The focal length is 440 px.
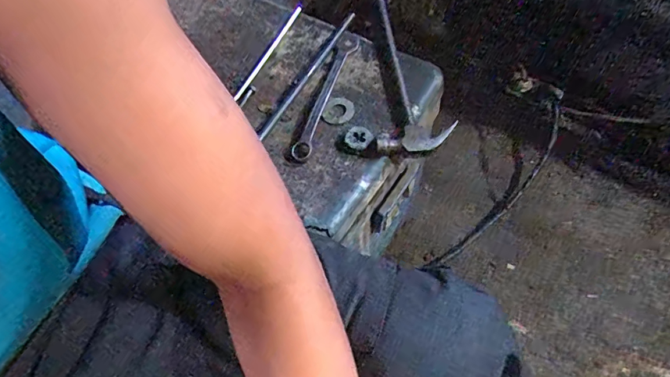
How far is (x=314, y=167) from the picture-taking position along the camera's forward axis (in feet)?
1.853

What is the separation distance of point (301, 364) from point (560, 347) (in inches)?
26.78

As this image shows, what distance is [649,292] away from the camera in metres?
0.825

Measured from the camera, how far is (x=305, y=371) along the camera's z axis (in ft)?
0.932

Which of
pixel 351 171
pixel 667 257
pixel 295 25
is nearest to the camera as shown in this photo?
pixel 351 171

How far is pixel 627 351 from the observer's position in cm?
78.4

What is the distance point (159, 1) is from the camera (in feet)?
0.624

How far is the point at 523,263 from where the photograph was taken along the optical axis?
2.868 ft

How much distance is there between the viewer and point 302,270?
0.285 m

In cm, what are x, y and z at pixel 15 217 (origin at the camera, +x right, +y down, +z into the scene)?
(-15.7, 1.4, 21.7)

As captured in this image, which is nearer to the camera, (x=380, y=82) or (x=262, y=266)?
(x=262, y=266)

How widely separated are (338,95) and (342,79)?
2.9cm

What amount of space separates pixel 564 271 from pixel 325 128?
1.917 feet

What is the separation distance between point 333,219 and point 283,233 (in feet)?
0.835

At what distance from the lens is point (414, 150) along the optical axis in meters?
0.557

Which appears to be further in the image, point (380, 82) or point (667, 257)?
point (667, 257)

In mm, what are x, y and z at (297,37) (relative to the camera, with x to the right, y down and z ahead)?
(-59, -239, 700)

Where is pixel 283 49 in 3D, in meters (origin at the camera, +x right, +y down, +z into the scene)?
(-0.078, -0.210, 0.669)

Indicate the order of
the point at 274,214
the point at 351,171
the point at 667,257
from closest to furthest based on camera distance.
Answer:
the point at 274,214 → the point at 351,171 → the point at 667,257

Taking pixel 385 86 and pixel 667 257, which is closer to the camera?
pixel 385 86

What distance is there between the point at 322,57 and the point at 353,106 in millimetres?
96

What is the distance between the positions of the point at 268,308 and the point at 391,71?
1.442 ft

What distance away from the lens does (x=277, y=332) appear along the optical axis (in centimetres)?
27.7
